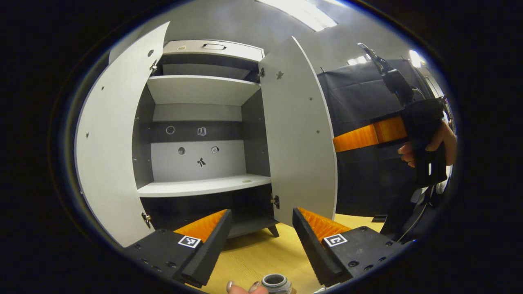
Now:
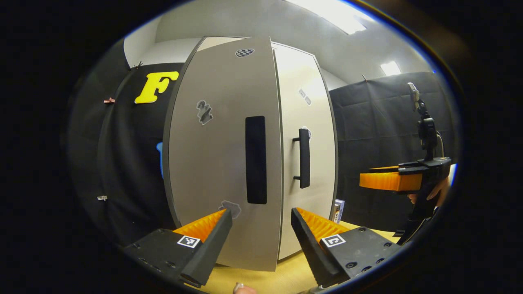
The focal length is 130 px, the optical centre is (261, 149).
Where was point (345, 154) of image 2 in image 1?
hidden
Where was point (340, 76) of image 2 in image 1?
hidden
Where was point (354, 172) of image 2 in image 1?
hidden
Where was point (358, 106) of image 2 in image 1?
hidden
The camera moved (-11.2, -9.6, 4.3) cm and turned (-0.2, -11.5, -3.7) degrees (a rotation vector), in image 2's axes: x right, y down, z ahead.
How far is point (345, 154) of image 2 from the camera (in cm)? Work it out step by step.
Match in image 1: hidden, so can't triangulate
Depth ≈ 103.0 cm
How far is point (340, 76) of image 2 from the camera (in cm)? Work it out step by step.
Match in image 1: hidden, so can't triangulate
Depth ≈ 189.6 cm
